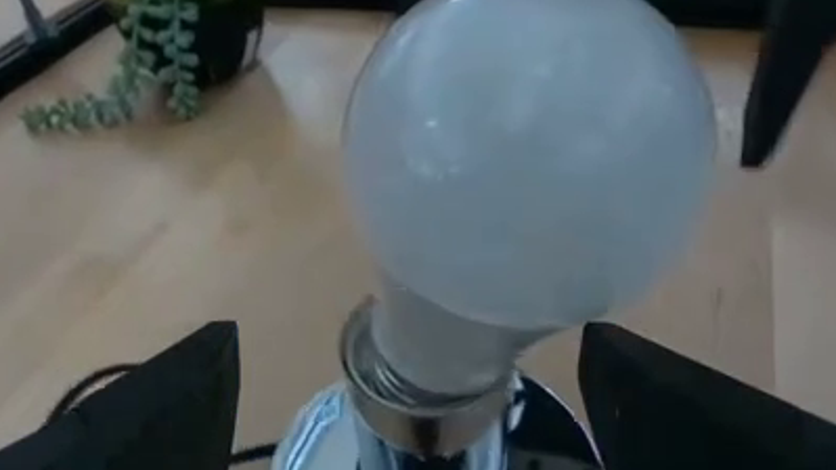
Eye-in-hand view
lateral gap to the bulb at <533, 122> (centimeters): 1.2 to the right
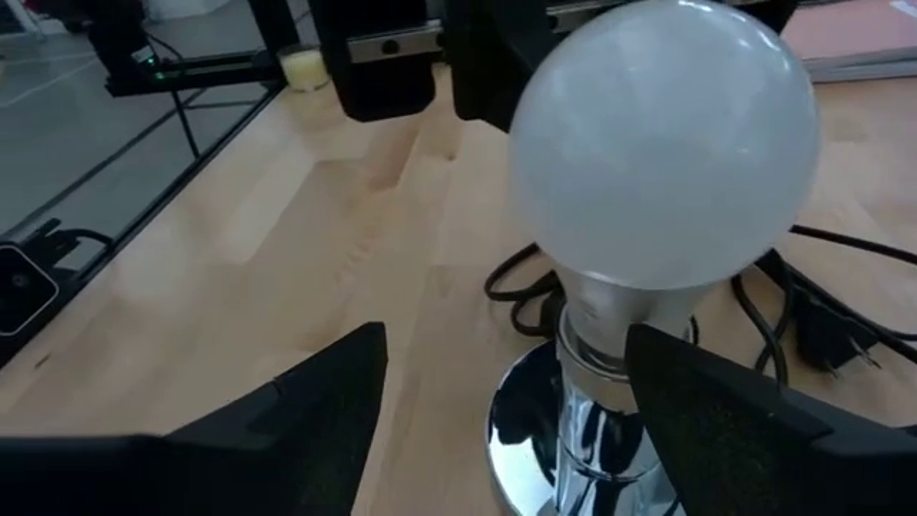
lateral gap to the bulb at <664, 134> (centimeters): 2.3 to the right
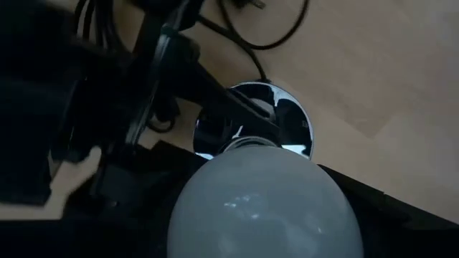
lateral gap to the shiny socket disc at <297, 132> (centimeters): 4.3 to the right
